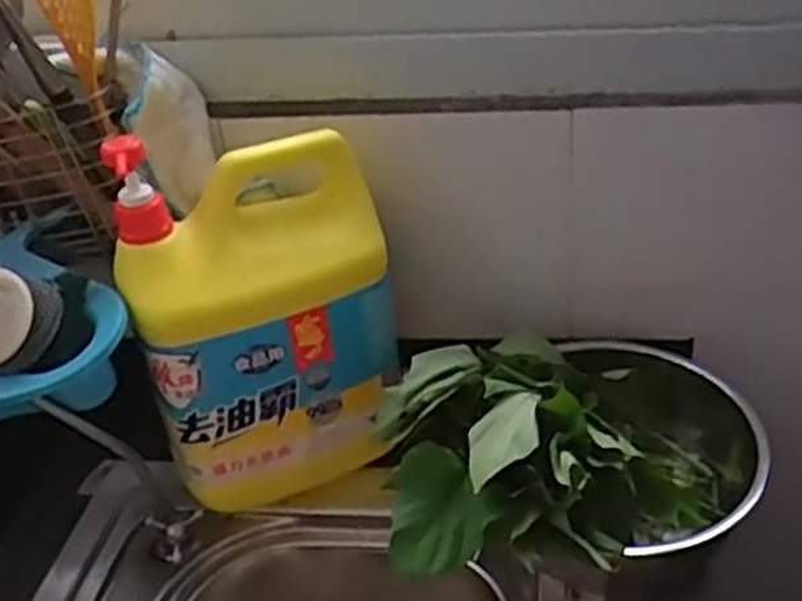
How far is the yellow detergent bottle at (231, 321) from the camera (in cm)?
73.3
